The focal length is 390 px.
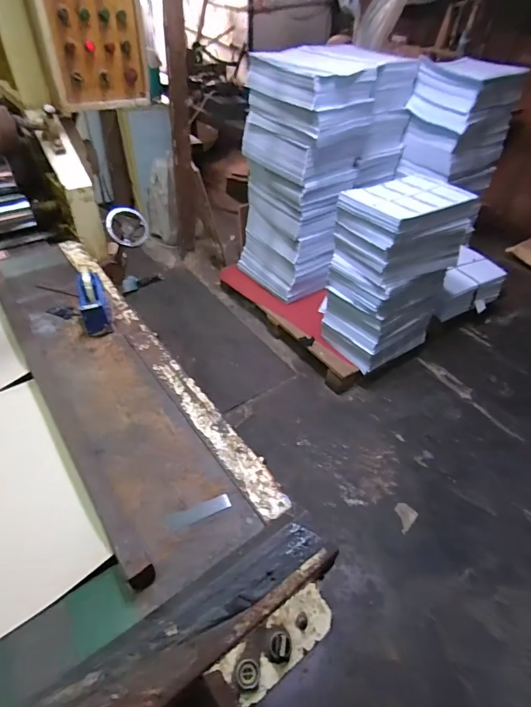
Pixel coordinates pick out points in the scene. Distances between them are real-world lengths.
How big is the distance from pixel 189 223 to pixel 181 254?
0.223 meters

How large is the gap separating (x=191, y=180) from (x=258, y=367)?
1282mm

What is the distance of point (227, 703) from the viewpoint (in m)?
0.475

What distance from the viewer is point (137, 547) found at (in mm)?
568

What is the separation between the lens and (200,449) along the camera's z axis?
728mm

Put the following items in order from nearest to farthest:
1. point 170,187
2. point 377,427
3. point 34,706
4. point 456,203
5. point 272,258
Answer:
1. point 34,706
2. point 456,203
3. point 377,427
4. point 272,258
5. point 170,187

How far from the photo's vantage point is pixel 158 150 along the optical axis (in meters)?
2.537

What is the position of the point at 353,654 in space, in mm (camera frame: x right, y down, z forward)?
(254, 867, 1127)

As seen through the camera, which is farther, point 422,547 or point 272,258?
point 272,258

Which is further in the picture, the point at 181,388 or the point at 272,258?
the point at 272,258

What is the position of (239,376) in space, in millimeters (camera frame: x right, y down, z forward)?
(-124, 112, 1882)

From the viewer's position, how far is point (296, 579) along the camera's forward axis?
0.558m

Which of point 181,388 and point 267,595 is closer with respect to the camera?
point 267,595

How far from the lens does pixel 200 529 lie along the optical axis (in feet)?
2.074

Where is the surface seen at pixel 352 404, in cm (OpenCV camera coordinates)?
(42.4, 24.8, 191.2)

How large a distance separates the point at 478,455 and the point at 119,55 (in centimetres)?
189.7

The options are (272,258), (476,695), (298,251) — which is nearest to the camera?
(476,695)

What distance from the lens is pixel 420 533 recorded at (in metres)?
1.453

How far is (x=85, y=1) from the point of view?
1.048 meters

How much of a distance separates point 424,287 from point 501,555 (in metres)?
1.098

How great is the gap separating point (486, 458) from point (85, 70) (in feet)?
6.348

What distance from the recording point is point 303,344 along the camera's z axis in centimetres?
201.2

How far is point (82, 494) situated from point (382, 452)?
1.340 meters
